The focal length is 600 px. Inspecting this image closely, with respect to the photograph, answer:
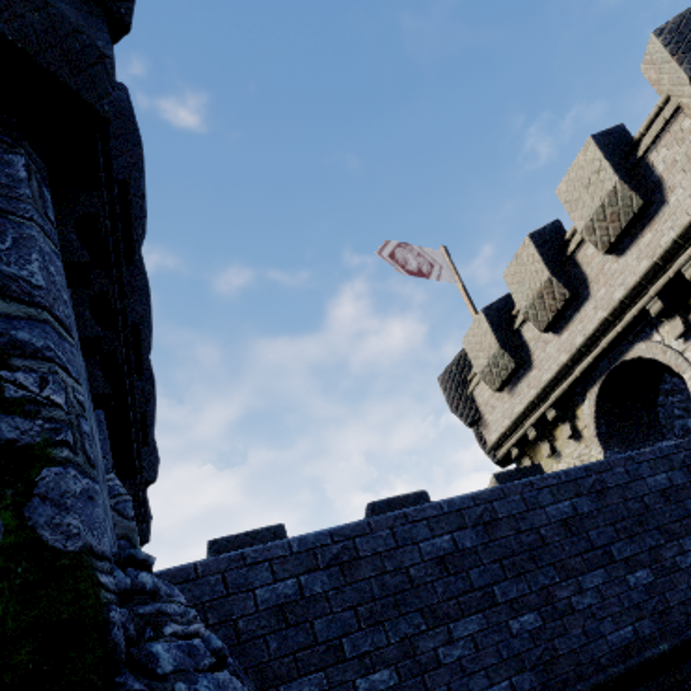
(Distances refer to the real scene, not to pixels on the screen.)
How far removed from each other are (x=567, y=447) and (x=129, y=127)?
11134 mm

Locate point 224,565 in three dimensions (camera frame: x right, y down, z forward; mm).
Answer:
(-1195, 2255, 6043)

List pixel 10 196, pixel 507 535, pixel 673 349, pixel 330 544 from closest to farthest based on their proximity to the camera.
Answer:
pixel 10 196, pixel 330 544, pixel 507 535, pixel 673 349

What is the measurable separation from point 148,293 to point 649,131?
9118 millimetres

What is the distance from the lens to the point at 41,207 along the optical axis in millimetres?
4995

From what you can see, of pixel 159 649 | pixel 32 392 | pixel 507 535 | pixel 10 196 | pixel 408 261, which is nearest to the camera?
pixel 159 649

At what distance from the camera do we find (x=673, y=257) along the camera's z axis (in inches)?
409

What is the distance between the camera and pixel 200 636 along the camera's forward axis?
12.6 feet

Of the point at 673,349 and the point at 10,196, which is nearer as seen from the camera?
the point at 10,196

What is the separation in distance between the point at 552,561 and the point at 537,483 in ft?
3.52

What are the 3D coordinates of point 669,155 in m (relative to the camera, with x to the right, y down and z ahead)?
(5.75, -3.32, 10.32)

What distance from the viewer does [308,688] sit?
5.45 m

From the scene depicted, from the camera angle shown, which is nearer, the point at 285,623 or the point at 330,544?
the point at 285,623

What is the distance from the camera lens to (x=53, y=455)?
3.65 m

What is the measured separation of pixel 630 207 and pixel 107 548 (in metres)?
10.5

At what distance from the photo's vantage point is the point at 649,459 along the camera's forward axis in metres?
8.18

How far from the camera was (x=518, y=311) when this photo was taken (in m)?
14.7

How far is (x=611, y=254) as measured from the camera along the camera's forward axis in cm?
1164

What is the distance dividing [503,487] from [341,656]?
2.96 m

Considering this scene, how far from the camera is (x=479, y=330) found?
15.4m

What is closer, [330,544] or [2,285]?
[2,285]

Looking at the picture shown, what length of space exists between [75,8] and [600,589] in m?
7.82

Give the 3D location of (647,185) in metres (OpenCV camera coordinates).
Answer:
(5.61, -2.92, 10.79)
